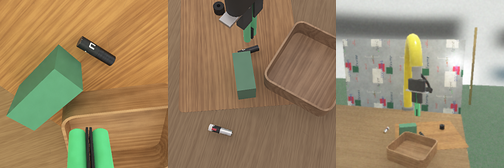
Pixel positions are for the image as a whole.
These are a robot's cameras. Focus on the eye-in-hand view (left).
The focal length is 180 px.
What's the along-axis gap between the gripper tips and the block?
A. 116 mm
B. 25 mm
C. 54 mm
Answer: C. 54 mm
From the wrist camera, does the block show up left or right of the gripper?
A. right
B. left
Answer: B. left
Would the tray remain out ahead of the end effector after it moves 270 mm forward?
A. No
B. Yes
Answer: A. No
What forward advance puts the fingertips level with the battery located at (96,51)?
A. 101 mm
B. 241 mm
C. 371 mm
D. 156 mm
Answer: A. 101 mm
